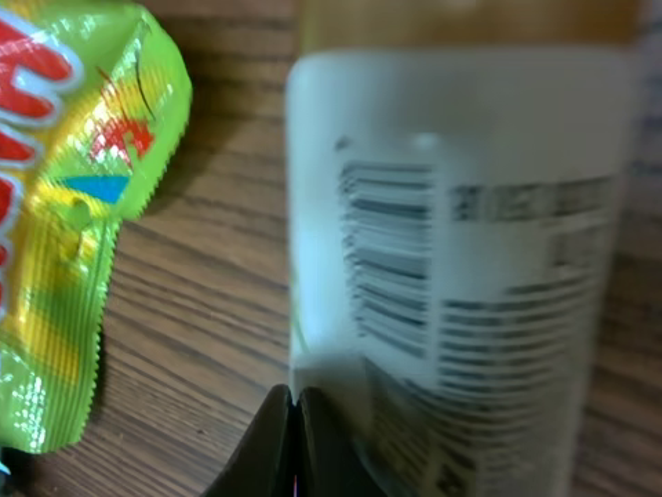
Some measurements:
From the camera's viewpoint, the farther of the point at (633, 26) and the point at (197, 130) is the point at (197, 130).
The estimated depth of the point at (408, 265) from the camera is 9.1 cm.
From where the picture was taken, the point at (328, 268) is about 10.0 cm away.
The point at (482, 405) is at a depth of 9.5 cm.
